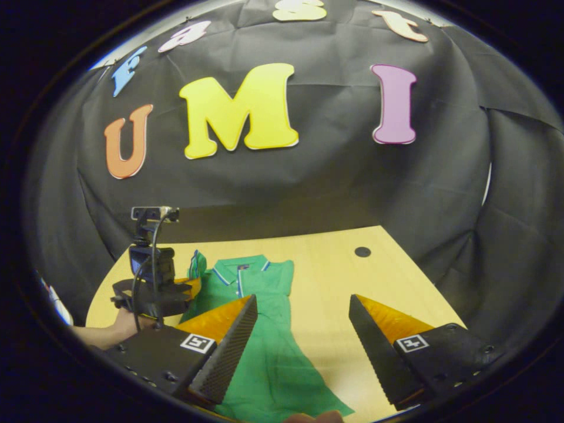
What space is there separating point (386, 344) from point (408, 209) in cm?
67.2

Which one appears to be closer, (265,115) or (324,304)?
(324,304)

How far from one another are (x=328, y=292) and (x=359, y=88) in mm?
640

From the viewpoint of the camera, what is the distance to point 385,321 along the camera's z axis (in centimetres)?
8.4

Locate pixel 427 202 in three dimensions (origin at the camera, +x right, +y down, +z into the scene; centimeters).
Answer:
(52.9, -4.3, 53.8)

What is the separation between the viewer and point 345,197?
1.921ft

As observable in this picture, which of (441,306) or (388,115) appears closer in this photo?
(441,306)

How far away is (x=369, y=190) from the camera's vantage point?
0.570m

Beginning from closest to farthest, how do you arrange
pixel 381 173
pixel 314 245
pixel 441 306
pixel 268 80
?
pixel 441 306, pixel 268 80, pixel 381 173, pixel 314 245

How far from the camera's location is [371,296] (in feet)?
1.259

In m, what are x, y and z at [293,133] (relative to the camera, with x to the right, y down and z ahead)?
(0.026, -0.243, 0.474)

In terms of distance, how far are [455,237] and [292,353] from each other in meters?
0.771

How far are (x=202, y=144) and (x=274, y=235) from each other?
0.430m

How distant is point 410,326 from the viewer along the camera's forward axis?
0.069m

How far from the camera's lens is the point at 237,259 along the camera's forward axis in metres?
0.581

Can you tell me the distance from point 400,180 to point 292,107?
0.436m

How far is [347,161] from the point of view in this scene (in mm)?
506

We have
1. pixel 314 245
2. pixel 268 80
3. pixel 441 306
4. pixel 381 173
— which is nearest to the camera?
pixel 441 306

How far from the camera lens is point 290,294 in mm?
434

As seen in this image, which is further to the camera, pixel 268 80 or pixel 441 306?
pixel 268 80

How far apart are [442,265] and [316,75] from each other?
96.6 cm

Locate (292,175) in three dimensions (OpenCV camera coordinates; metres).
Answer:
(0.028, -0.117, 0.534)

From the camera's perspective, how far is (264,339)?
306 mm
